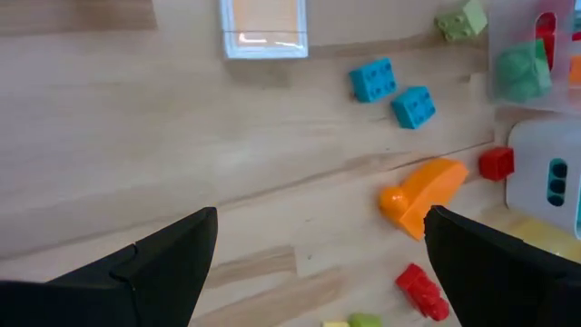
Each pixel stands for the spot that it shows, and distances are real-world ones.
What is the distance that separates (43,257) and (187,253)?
206 millimetres

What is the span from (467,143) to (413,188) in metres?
0.106

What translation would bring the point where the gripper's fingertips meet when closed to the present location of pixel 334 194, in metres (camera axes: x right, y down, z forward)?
(0.031, 0.010, 0.186)

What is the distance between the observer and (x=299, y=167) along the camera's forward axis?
275mm

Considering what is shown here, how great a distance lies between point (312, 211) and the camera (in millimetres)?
289

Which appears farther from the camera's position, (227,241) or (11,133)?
(227,241)

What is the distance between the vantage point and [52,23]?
0.191m

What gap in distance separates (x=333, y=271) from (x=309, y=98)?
0.595ft

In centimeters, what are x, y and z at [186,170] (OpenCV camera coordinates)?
(-8.7, 0.3, 23.9)

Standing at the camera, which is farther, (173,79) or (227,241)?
(227,241)

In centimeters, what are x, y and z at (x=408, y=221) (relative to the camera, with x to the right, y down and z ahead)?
(11.6, 5.6, 29.7)

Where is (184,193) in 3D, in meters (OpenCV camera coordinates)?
(-0.089, 0.023, 0.242)

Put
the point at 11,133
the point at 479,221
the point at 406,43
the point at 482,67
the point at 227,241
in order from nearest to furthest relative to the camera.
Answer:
the point at 11,133
the point at 227,241
the point at 406,43
the point at 482,67
the point at 479,221

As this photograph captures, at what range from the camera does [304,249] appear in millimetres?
294

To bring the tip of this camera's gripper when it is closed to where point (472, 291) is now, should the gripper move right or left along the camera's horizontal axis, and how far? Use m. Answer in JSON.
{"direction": "right", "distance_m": 0.039}

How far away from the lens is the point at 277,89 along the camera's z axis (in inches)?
10.00

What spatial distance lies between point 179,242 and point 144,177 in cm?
17.3

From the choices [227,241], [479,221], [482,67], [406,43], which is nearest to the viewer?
[227,241]

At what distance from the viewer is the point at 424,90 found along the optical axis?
0.288 metres

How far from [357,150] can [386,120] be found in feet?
0.147

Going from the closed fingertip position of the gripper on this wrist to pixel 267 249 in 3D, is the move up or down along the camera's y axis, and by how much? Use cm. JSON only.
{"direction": "down", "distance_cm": 6.0}

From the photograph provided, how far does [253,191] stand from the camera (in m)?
0.263

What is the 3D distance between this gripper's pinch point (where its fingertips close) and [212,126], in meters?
0.159

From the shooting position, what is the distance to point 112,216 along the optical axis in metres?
0.225

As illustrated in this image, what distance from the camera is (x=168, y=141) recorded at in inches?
9.05

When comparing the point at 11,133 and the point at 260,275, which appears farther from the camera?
the point at 260,275

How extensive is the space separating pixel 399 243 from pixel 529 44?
254 millimetres
